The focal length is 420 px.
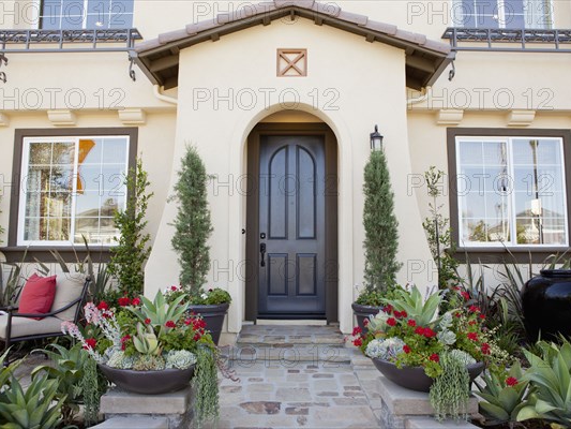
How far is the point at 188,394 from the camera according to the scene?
2975 mm

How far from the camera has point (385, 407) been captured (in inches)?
124

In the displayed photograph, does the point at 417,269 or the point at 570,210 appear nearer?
the point at 417,269

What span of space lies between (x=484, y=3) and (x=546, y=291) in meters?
4.60

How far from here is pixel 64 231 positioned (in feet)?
21.1

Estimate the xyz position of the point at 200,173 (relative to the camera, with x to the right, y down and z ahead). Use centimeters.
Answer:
(-101, -49, 510)

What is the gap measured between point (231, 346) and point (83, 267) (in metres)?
2.51

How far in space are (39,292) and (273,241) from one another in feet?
9.67

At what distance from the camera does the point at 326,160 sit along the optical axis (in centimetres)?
613

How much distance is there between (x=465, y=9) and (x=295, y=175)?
3.85 m

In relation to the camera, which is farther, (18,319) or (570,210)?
(570,210)

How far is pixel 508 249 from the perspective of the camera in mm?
6021

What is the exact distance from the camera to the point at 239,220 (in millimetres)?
5336

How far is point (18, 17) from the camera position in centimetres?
669

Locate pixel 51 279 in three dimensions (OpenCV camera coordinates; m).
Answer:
(-2.74, 0.76, 5.04)

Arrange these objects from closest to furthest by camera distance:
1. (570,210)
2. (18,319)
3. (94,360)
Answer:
1. (94,360)
2. (18,319)
3. (570,210)

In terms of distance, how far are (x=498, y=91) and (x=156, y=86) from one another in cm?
495

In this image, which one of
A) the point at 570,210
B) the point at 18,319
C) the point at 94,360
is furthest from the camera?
the point at 570,210

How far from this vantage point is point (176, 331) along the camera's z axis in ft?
9.92

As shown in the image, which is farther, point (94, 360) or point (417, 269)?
point (417, 269)

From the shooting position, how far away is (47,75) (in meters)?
6.38

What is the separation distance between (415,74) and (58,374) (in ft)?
17.8

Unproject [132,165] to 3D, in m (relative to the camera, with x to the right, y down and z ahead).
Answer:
(-2.27, -0.72, 6.33)
